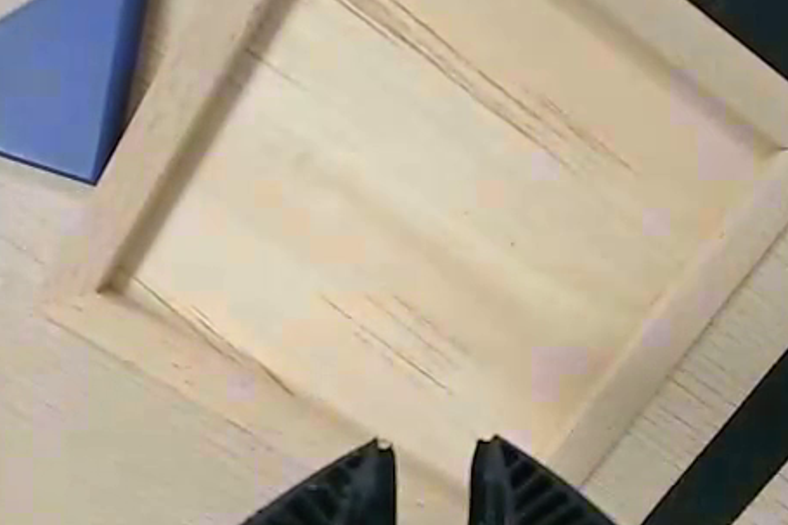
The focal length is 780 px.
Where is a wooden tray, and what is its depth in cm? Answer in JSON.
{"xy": [445, 201], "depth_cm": 16.8}
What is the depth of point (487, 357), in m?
0.18
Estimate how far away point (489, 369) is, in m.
0.18
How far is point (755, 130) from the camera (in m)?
0.16
